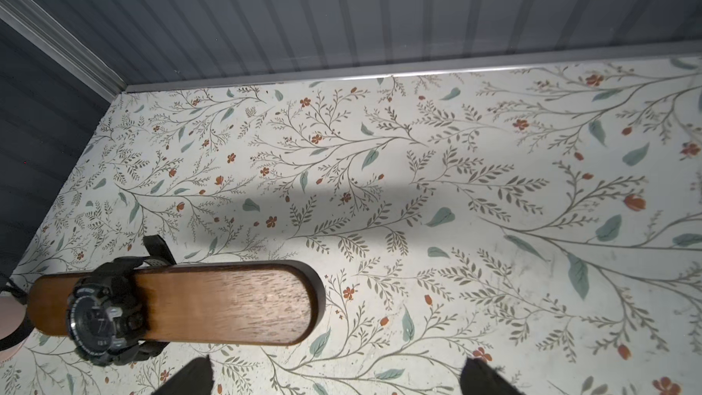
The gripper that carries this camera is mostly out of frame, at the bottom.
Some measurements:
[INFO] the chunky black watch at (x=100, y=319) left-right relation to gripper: left
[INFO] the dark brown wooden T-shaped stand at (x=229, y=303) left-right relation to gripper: left
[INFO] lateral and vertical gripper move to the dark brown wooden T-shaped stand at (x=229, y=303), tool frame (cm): 6.8 left, then 2.1 down
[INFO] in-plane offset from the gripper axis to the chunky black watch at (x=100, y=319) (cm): 15.5 left, then 3.8 down
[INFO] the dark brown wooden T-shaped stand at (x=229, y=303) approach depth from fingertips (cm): 5.8
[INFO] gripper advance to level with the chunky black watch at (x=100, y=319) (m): 0.061
